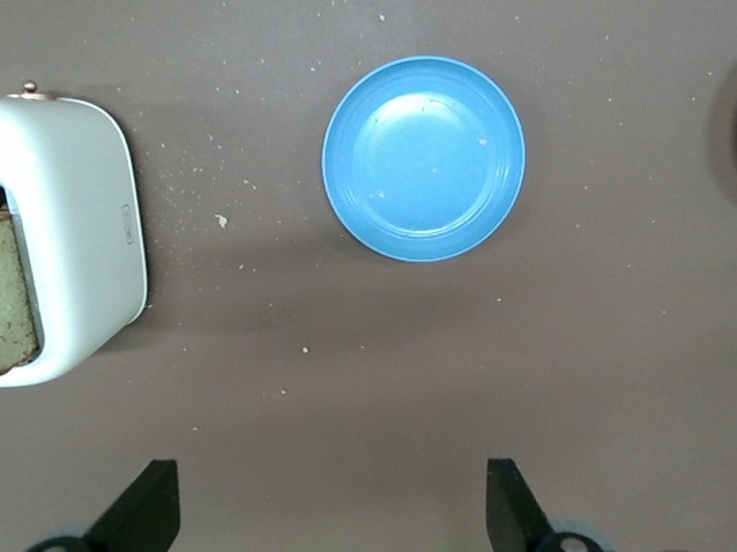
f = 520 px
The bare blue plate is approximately 0.200 metres in width.
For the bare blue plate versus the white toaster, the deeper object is the bare blue plate.
